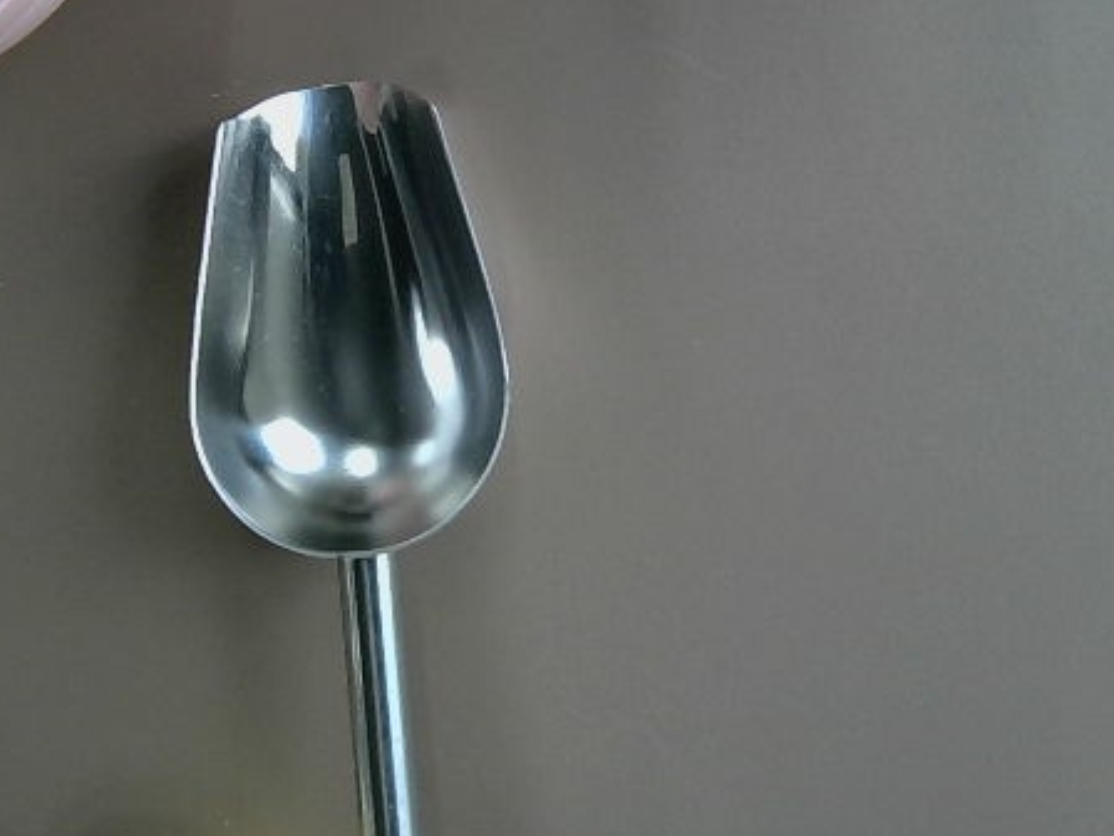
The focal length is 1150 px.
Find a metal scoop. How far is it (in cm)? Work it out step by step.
Location: (351, 368)
Opposite edges: (209, 477), (482, 477)
Apparent span = 482 - 209 = 273 px
Actual span ~ 8.3 cm
Depth = focal length * actual span / apparent span = 1150 * 8.3 / 273 = 35.0 cm
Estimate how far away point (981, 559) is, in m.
0.368
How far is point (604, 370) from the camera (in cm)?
37.5
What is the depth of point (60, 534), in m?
0.402
